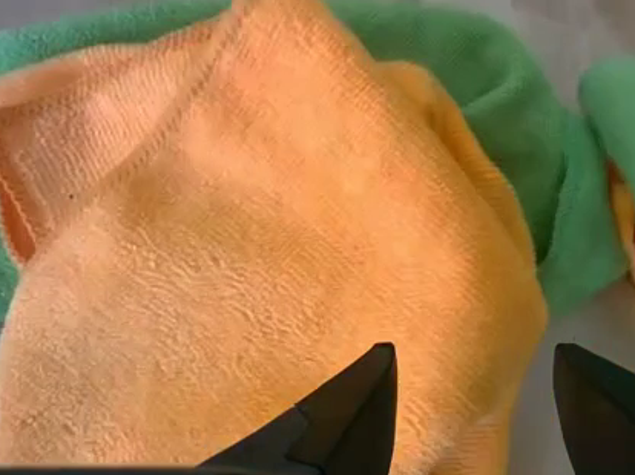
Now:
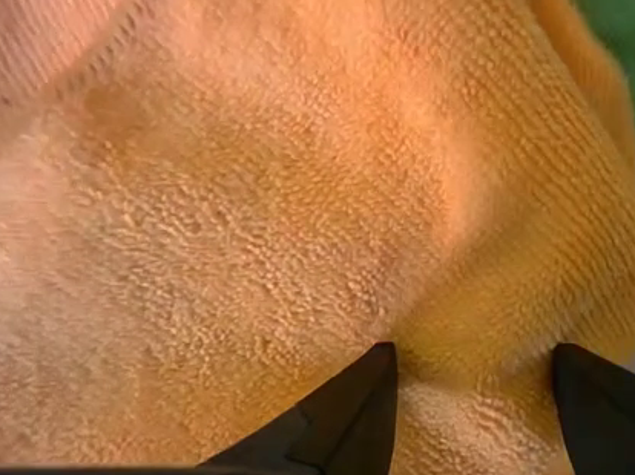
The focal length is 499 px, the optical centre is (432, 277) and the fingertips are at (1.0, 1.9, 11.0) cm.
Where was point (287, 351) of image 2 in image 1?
[255, 365]
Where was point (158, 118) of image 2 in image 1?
[176, 197]
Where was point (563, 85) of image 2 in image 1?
[462, 183]
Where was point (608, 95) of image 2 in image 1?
[499, 197]
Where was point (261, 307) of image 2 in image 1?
[241, 329]
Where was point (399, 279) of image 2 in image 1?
[341, 305]
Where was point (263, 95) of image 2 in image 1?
[248, 181]
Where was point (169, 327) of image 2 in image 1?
[174, 345]
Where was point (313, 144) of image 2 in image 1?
[281, 211]
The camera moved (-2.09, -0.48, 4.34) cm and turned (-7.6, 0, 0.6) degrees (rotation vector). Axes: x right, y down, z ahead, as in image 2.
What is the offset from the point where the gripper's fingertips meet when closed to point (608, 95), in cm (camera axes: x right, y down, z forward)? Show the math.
Same point in image 1: (499, 197)
Lens distortion: small
With the camera's turn undone = (499, 197) rotated by (7.6, 0, -0.6) degrees = (500, 126)
Shift in x = 500 - 608 = -108 px
Pixels from centre = 500 - 432 = 68 px
Depth = (focal length * move right - pixels from centre * move ahead) / shift = (499 * (-2.09) - 68 * 4.34) / (-108) = (-1042.91 - 295.12) / (-108) = -1338.03 / (-108) = 12.4 cm
Right of the camera = (x - centre x) * depth / focal length = (608 - 432) * 12.4 / 499 = 4.4 cm
Down from the camera = (y - centre y) * depth / focal length = (95 - 277) * 12.4 / 499 = -4.5 cm
From the fingertips = (right, down, depth) - fingertips = (4.4, -4.5, 12.4) - (1.0, 1.9, 11.0) = (3.4, -6.4, 1.4) cm
Would the fingertips close on that exact spot? no
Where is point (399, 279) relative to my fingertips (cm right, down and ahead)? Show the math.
Same point in image 1: (341, 305)
Lens distortion: small
With the camera's turn undone = (341, 305) rotated by (7.6, 0, -0.6) degrees = (341, 240)
Shift in x = 341 - 399 = -58 px
Pixels from centre = 341 - 432 = -91 px
Depth = (focal length * move right - pixels from centre * move ahead) / shift = (499 * (-2.09) - (-91) * 4.34) / (-58) = (-1042.91 - (-394.94)) / (-58) = -647.97 / (-58) = 11.2 cm
Right of the camera = (x - centre x) * depth / focal length = (399 - 432) * 11.2 / 499 = -0.7 cm
Down from the camera = (y - centre y) * depth / focal length = (279 - 277) * 11.2 / 499 = 0.0 cm
From the fingertips = (right, down, depth) - fingertips = (-0.7, 0.0, 11.2) - (1.0, 1.9, 11.0) = (-1.7, -1.9, 0.2) cm
Would the fingertips close on that exact spot? maybe
